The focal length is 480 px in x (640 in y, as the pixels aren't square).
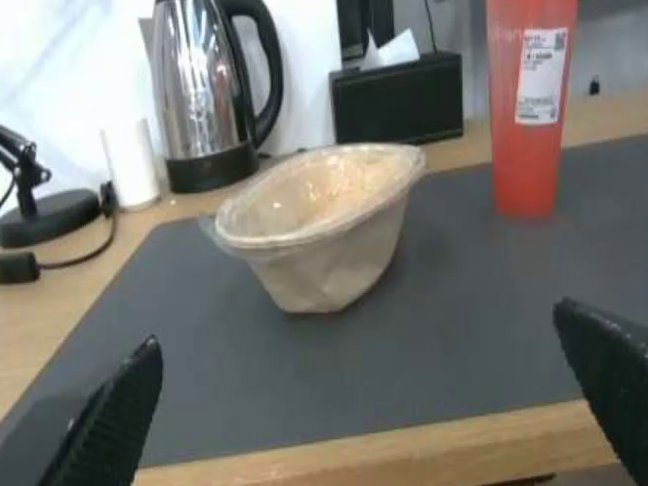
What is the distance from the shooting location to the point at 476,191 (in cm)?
55.5

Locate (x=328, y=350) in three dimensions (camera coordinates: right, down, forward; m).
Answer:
(0.003, 0.058, 0.335)

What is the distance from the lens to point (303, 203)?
45.8cm

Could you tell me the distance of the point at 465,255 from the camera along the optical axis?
1.397 ft

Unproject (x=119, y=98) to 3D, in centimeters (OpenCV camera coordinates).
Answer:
(-36.9, -19.4, 87.5)

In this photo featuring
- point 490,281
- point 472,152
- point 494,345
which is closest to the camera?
point 494,345

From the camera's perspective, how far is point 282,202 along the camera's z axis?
44.1cm

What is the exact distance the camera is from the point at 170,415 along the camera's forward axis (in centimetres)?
30.3

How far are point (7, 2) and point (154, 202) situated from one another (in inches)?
15.19

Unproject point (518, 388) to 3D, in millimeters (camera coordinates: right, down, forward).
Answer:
(112, 63, 275)

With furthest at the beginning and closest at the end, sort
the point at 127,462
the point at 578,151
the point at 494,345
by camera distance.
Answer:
the point at 578,151
the point at 494,345
the point at 127,462

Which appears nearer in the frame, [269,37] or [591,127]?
[591,127]

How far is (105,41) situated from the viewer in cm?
84.9

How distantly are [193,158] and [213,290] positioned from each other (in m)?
0.33

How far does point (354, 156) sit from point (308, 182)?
0.05 metres

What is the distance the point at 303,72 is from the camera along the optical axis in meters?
0.86

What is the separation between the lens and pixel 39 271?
1.845 ft

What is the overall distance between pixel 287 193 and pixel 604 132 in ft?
1.55

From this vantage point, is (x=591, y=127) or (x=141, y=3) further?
(x=141, y=3)

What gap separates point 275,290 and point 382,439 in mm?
131

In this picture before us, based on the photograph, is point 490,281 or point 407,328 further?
point 490,281

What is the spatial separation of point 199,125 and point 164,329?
38.5 cm

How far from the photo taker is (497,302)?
13.99 inches
